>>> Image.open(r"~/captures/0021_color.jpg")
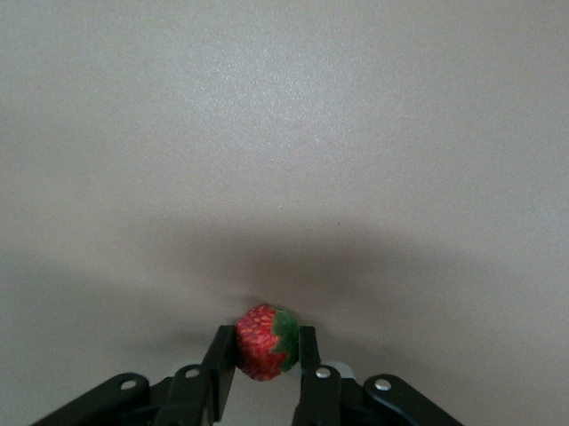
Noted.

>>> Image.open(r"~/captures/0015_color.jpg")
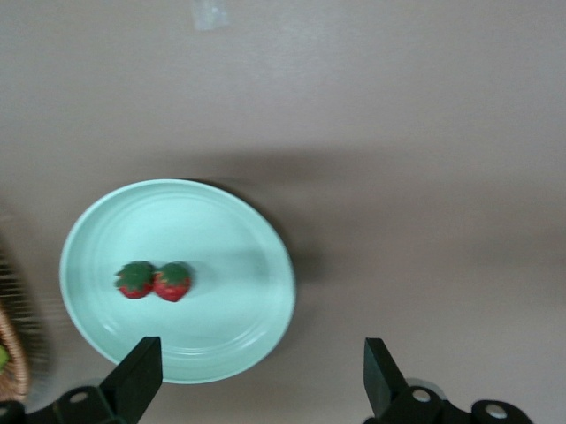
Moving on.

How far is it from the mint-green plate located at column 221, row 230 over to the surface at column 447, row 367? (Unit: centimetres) ~27.7 centimetres
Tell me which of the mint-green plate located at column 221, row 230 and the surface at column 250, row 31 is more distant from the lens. The mint-green plate located at column 221, row 230, by depth.
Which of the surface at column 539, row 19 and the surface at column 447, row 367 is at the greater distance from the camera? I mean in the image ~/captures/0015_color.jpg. The farther one is the surface at column 447, row 367.
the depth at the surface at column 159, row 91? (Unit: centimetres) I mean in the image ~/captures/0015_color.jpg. Its depth is about 26.8 centimetres.
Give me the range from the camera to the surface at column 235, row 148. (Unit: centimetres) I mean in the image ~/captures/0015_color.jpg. Approximately 28.3 centimetres.
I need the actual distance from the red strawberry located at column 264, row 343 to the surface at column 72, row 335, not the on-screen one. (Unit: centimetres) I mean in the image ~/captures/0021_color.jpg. I'd say 10.5 centimetres.
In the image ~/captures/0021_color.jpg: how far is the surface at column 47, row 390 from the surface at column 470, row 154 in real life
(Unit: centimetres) About 24.5 centimetres, straight-line.
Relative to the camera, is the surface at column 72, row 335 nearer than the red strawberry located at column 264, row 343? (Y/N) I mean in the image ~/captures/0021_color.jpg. N.
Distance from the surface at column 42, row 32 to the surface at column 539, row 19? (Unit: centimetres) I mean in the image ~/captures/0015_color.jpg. approx 37.5 centimetres
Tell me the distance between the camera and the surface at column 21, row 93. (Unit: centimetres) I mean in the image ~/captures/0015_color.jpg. 26.6 centimetres from the camera.
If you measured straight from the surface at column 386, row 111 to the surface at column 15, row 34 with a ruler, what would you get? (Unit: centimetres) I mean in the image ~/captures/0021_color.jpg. ~17.5 centimetres
